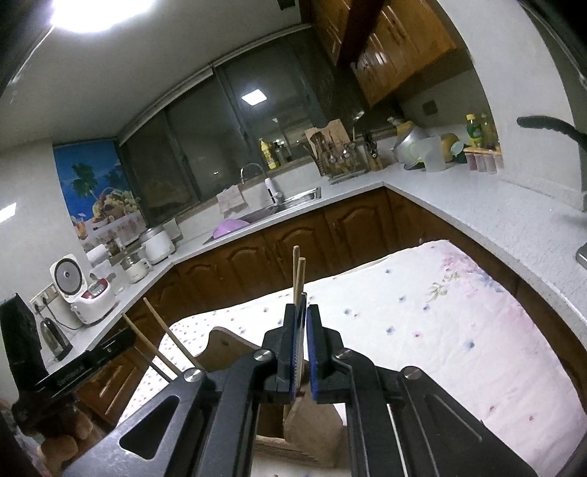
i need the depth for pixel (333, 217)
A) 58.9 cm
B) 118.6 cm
B) 118.6 cm
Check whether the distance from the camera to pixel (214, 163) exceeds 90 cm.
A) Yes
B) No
A) Yes
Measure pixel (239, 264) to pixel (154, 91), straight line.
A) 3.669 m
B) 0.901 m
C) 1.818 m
C) 1.818 m
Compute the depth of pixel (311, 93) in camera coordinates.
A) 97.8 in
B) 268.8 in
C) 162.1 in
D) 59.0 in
D) 59.0 in
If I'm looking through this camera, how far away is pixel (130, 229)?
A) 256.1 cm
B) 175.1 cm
B) 175.1 cm
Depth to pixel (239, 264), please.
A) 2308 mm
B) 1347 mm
B) 1347 mm
